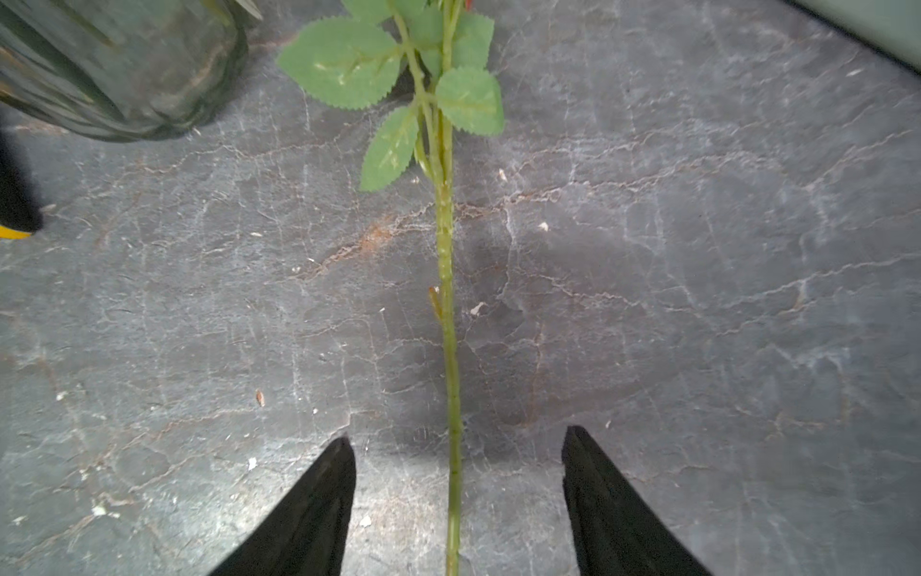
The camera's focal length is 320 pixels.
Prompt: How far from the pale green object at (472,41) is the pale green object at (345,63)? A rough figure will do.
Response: 0.06 meters

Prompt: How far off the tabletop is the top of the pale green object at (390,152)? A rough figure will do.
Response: 0.03 meters

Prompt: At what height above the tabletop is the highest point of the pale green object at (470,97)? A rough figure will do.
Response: 0.04 meters

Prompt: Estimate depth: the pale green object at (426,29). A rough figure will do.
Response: 0.13 meters

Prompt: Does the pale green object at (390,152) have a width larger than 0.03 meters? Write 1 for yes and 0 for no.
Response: 0

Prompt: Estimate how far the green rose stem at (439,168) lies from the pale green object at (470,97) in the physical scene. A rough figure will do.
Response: 0.03 meters

